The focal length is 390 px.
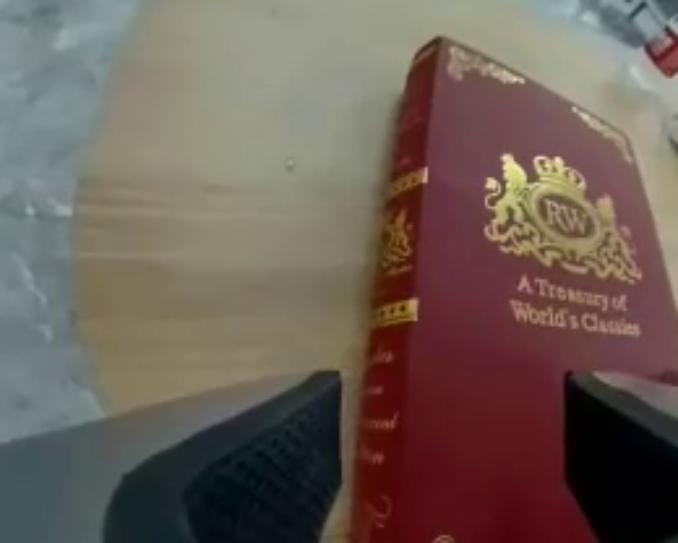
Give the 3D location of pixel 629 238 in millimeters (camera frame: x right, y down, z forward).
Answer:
(164, -12, 186)

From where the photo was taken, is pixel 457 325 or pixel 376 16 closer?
pixel 457 325

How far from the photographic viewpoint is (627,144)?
22.0 centimetres

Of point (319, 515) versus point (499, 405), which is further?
point (499, 405)

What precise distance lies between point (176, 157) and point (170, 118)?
0.077 ft

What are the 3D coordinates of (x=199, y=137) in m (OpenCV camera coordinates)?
(-0.071, -0.063, 0.191)

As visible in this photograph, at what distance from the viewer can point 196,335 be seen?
0.538 feet

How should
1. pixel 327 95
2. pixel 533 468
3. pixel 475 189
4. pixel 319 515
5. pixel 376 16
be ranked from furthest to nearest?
pixel 376 16, pixel 327 95, pixel 475 189, pixel 533 468, pixel 319 515

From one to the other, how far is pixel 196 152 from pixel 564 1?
207.6 cm

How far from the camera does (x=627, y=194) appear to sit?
199 millimetres

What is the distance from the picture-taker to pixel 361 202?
0.671ft

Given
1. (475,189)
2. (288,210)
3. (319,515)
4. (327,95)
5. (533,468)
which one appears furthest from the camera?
(327,95)

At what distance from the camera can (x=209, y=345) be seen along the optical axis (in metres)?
0.164

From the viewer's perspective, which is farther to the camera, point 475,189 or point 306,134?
point 306,134

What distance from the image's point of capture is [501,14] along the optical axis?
0.324 metres

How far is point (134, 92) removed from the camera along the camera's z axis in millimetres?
188

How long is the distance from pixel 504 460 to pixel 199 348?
12.1cm

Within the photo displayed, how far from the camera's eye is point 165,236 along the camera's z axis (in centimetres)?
17.2

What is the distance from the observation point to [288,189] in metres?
0.196

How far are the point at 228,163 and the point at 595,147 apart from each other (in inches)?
8.62

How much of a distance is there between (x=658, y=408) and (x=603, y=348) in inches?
4.50

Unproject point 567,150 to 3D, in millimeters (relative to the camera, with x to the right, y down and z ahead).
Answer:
(132, -68, 196)

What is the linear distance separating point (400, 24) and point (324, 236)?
0.195 m
